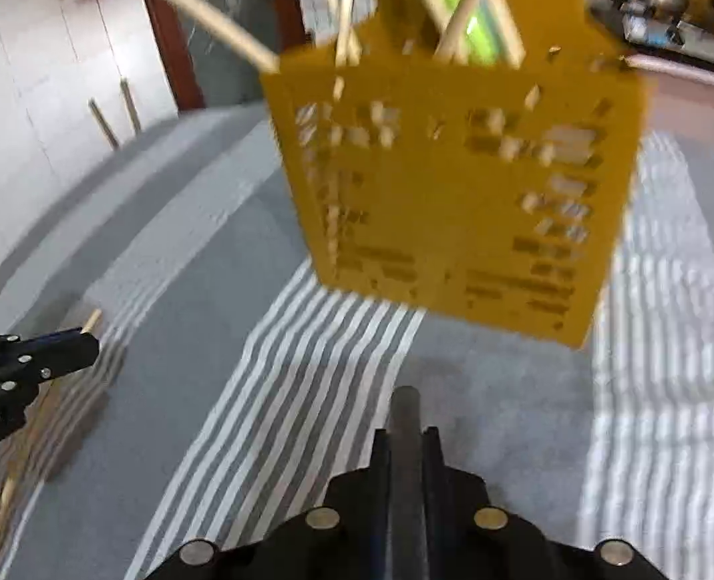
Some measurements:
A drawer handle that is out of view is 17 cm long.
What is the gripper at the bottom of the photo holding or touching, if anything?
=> A dark grey, round-tipped stick-like object
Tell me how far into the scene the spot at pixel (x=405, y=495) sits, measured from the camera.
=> 11.0 cm
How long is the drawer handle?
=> The drawer handle is 17 cm long.
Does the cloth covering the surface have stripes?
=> Yes, the cloth has stripes on it.
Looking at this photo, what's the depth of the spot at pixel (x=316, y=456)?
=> 16.8 cm
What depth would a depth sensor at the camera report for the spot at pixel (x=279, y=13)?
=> 124.3 cm
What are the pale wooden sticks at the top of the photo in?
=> The pale sticks are in the mustard-yellow container.
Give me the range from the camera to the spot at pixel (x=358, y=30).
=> 19.4 cm
